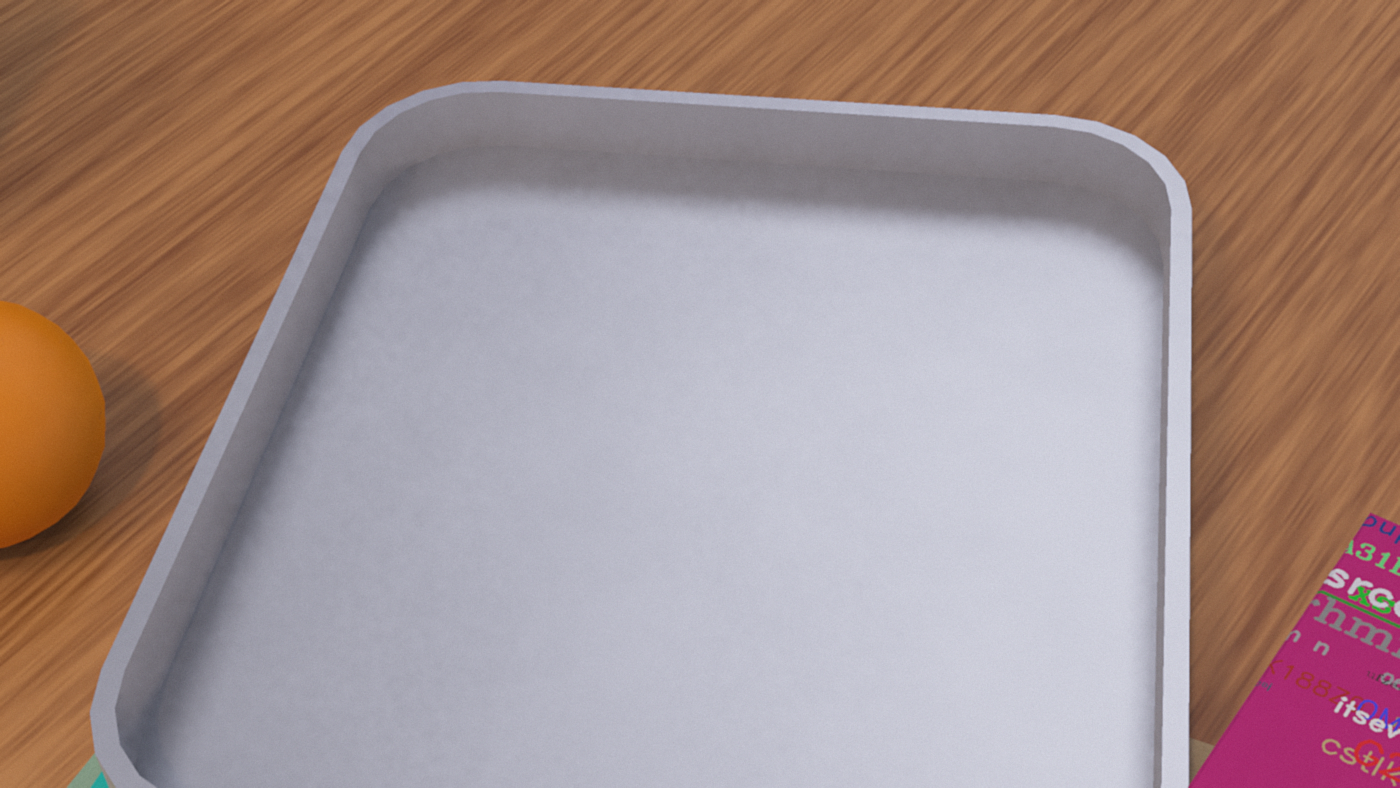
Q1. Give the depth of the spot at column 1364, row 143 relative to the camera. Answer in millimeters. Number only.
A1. 591

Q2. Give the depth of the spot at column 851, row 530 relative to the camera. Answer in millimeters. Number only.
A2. 492

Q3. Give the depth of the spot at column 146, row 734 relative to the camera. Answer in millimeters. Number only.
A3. 460

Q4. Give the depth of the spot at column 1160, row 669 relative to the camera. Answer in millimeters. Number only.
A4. 444

